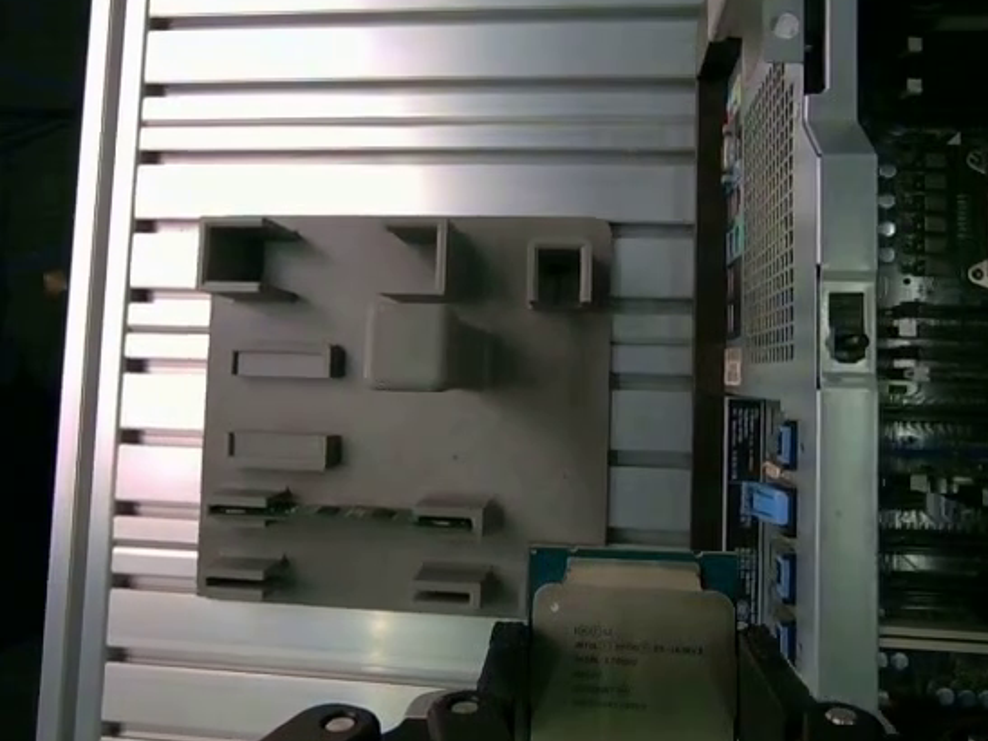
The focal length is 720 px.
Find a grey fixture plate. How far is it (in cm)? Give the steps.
Location: (331, 342)
Edge pixels: (207, 414), (610, 418)
Size in the image = sqrt((610 - 207)**2 + (418 - 414)**2) = 403 px
Actual size ~ 21.5 cm
Depth = focal length * actual size / size in the image = 720 * 21.5 / 403 = 38.4 cm
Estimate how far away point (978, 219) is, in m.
0.342
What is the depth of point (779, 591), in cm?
22.2
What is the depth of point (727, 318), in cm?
34.8
